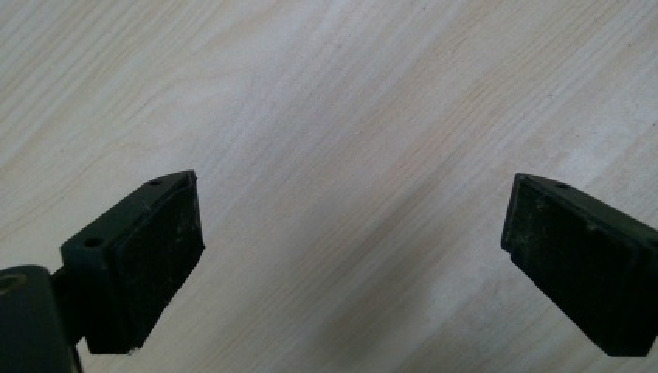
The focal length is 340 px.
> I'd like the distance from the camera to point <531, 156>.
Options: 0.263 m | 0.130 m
0.130 m
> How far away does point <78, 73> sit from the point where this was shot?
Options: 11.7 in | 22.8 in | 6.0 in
6.0 in
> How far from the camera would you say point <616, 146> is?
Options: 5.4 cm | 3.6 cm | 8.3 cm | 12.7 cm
12.7 cm
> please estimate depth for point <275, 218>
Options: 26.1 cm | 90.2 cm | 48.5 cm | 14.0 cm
14.0 cm
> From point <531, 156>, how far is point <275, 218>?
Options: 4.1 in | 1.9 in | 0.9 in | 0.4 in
4.1 in
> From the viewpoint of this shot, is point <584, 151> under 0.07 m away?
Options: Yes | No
No
